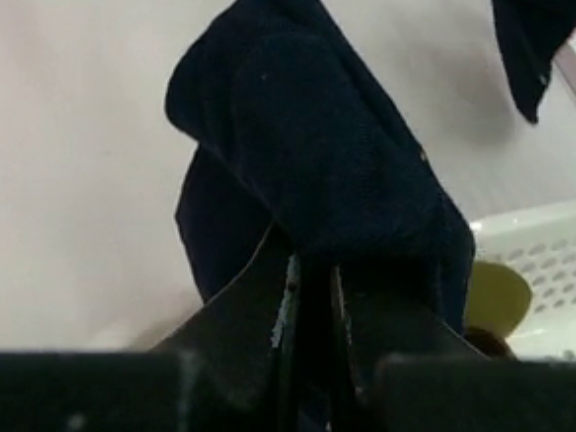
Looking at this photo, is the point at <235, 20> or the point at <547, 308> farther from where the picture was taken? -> I think the point at <547, 308>.
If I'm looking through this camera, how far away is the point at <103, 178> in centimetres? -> Depth: 40.0 centimetres.
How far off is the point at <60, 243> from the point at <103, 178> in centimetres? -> My estimate is 4.3 centimetres.
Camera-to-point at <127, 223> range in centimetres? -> That's 38.7 centimetres.
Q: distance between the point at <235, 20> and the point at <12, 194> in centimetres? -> Around 28.5 centimetres.
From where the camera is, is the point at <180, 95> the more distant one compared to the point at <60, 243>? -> nope
